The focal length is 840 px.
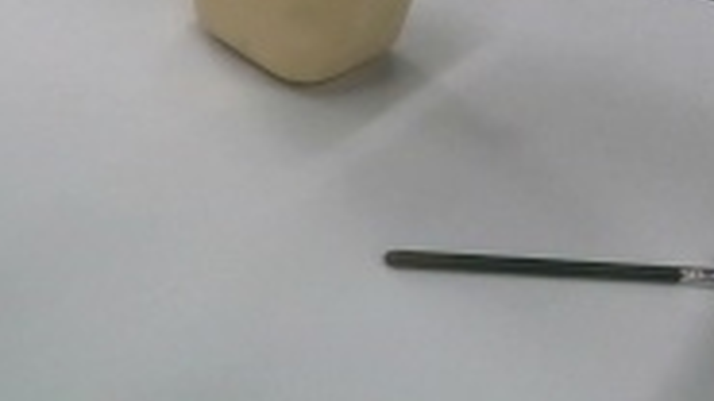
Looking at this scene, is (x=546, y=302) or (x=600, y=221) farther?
(x=600, y=221)

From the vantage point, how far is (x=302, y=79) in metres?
0.364

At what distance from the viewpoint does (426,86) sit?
1.299 ft

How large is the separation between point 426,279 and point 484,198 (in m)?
0.057

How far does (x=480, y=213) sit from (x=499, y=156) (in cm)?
4.4

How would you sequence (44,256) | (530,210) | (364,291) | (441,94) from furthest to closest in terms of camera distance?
(441,94)
(530,210)
(364,291)
(44,256)

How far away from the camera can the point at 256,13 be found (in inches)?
13.88

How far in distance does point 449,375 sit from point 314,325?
4.4 cm

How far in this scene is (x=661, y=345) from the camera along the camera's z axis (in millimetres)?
305

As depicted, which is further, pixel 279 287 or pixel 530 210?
pixel 530 210

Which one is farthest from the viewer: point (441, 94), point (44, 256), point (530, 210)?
point (441, 94)

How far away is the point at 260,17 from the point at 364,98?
0.061m

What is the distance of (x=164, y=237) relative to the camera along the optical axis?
0.282 m

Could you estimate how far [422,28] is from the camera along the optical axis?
1.444 ft

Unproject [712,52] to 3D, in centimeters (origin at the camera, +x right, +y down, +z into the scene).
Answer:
(20.0, -8.6, 49.6)

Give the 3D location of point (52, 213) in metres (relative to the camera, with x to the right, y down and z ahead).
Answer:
(-0.104, 0.005, 0.277)

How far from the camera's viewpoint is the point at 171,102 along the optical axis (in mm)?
340

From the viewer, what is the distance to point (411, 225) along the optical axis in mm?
319

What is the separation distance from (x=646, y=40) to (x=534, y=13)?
0.209 ft

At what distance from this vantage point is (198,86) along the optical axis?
13.87 inches

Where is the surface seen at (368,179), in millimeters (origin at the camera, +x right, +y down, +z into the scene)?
(4, -9, 334)

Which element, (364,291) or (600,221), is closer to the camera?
(364,291)

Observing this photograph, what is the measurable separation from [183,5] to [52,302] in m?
0.198
